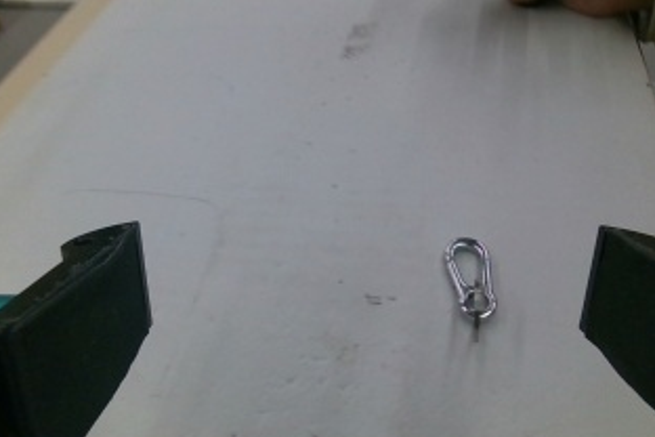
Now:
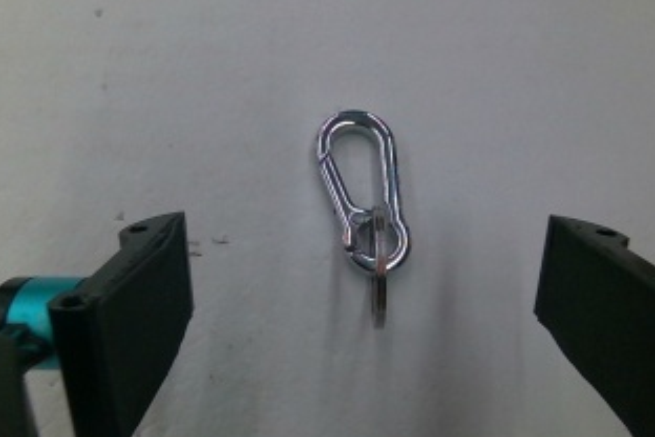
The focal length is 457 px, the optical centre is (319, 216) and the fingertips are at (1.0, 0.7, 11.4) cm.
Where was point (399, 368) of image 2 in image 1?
[490, 374]
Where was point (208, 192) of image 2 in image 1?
[385, 273]
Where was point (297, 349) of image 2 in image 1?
[430, 357]
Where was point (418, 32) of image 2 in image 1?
[505, 201]
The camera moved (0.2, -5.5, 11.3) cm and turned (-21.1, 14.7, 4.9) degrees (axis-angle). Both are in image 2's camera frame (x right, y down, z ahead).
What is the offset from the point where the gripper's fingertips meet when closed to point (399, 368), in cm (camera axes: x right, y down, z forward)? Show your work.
In image 1: (490, 374)
Lens distortion: small
With the camera's turn undone = (490, 374) rotated by (21.1, -14.7, -4.9) degrees = (364, 187)
Parallax in y = 187 - 368 = -181 px
Pixels from centre = 187 - 216 = -29 px
Depth = (focal length * move down - pixels from centre * move ahead) / parallax = (457 * (-5.5) - (-29) * 11.3) / (-181) = (-2513.5 - (-327.7)) / (-181) = -2185.8 / (-181) = 12.1 cm
Right of the camera = (x - centre x) * depth / focal length = (399 - 319) * 12.1 / 457 = 2.1 cm
Down from the camera = (y - centre y) * depth / focal length = (368 - 216) * 12.1 / 457 = 4.0 cm
From the fingertips = (right, down, depth) - fingertips = (2.1, 4.0, 12.1) - (1.0, 0.7, 11.4) = (1.1, 3.3, 0.7) cm
Between the fingers? no
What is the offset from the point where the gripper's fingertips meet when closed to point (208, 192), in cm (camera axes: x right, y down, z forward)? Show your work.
In image 1: (385, 273)
Lens distortion: small
With the camera's turn undone = (385, 273) rotated by (21.1, -14.7, -4.9) degrees = (263, 101)
Parallax in y = 101 - 192 = -91 px
Pixels from centre = 101 - 216 = -115 px
Depth = (focal length * move down - pixels from centre * move ahead) / parallax = (457 * (-5.5) - (-115) * 11.3) / (-91) = (-2513.5 - (-1299.5)) / (-91) = -1214 / (-91) = 13.3 cm
Right of the camera = (x - centre x) * depth / focal length = (208 - 319) * 13.3 / 457 = -3.2 cm
Down from the camera = (y - centre y) * depth / focal length = (192 - 216) * 13.3 / 457 = -0.7 cm
From the fingertips = (right, down, depth) - fingertips = (-3.2, -0.7, 13.3) - (1.0, 0.7, 11.4) = (-4.2, -1.4, 1.9) cm
Between the fingers? no
